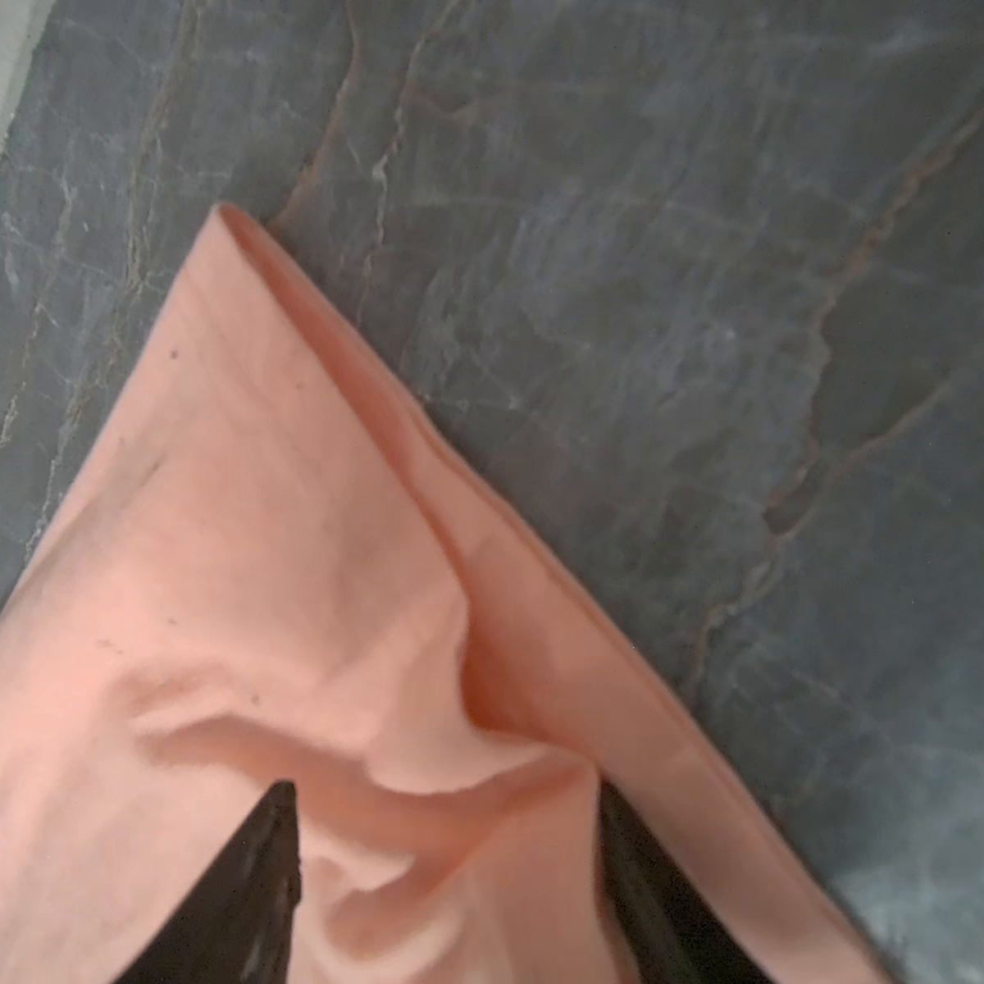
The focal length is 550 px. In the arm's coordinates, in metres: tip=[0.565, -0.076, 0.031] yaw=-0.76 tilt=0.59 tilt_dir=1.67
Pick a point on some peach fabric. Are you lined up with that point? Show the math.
Peach fabric: at (284, 603)
Going straight down, the gripper lands at: (472, 761)
Error right in the image ~ -0.040 m
Error up in the image ~ 0.026 m
Image right, in the arm's axes = (cos(yaw), sin(yaw)) = (cos(-0.76), sin(-0.76)) = (0.725, -0.689)
Image up, in the arm's axes = (-sin(yaw), cos(yaw)) = (0.689, 0.725)
Move = error right * image right + error up * image up = -0.040 * (0.725, -0.689) + 0.026 * (0.689, 0.725) = (-0.011, 0.046) m
New position = tip + move = (0.565, -0.076) + (-0.011, 0.046) = (0.554, -0.030) m
Distance to move = sqrt((-0.011)**2 + 0.046**2) = 0.047 m
Lined up (within 0.02 m)? 0.047 >= 0.02, so no
